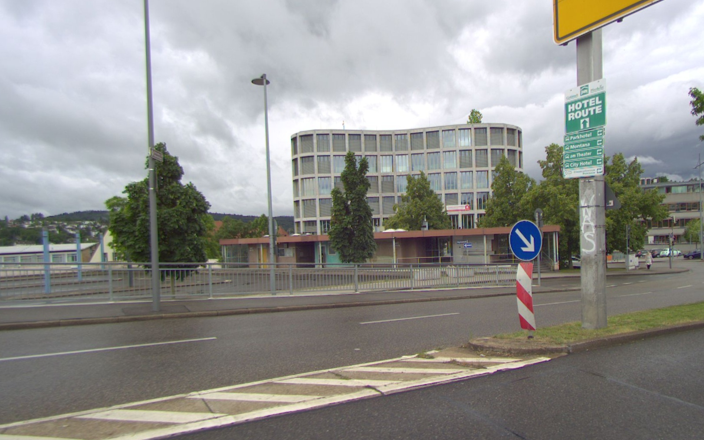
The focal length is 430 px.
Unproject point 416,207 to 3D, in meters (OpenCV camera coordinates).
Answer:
(6.89, -1.25, 45.43)

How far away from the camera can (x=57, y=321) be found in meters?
9.07

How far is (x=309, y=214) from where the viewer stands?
75.0 m

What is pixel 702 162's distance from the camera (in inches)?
525

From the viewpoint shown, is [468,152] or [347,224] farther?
[468,152]

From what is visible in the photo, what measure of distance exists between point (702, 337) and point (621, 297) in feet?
26.7

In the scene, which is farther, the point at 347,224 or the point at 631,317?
the point at 347,224

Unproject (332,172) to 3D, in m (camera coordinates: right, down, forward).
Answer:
(-3.28, -7.87, 75.16)

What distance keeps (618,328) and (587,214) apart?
186 centimetres

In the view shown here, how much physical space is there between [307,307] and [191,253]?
4.16 metres

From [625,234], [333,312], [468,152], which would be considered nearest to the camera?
[333,312]

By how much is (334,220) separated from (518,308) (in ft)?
33.4

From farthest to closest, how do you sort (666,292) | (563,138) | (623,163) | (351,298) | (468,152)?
(468,152) → (623,163) → (666,292) → (351,298) → (563,138)

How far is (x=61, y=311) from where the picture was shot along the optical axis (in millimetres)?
9510

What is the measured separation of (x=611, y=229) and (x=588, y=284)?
34310 mm

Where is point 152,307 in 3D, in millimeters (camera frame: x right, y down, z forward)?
(-4673, 1971, 10280)

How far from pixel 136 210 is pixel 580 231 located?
11.5 metres

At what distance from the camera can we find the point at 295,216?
77.2 meters

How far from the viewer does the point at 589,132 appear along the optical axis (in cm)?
694

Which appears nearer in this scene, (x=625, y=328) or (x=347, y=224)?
(x=625, y=328)

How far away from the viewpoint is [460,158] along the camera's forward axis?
245 ft

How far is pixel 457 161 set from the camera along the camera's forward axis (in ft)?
244

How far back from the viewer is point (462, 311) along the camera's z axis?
10.3 meters
